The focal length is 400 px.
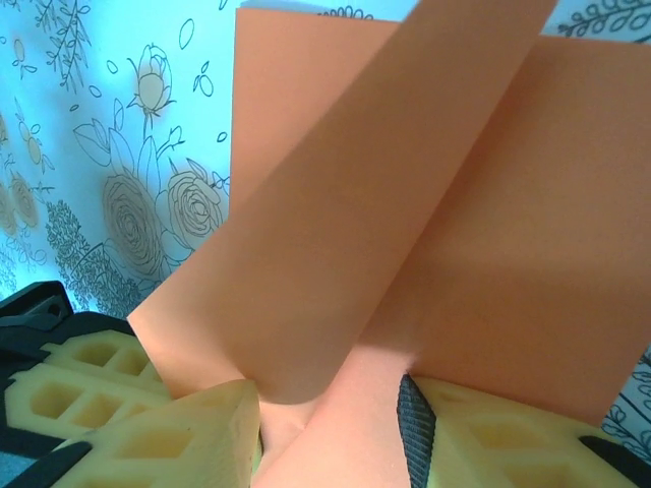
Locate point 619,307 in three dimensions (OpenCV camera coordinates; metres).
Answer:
(0.046, 0.010, 0.063)

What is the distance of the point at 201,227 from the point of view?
12.2cm

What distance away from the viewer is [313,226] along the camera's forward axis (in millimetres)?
73

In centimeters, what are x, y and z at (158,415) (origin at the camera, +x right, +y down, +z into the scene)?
(-3.1, 3.1, 7.1)

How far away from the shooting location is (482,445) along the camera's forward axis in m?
0.062

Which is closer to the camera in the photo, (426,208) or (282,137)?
(426,208)

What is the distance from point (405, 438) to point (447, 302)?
3.6 centimetres

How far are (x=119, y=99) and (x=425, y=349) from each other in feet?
0.395

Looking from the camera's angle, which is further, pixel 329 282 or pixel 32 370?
pixel 32 370

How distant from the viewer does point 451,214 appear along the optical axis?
0.234ft

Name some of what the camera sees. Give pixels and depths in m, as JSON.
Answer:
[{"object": "sheet", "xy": [407, 203], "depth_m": 0.069}]

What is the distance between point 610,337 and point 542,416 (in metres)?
0.018

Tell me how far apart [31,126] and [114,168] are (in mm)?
68

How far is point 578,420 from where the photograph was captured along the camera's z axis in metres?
0.071

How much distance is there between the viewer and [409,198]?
2.71 inches

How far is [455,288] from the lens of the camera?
76 millimetres

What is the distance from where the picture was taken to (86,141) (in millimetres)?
149
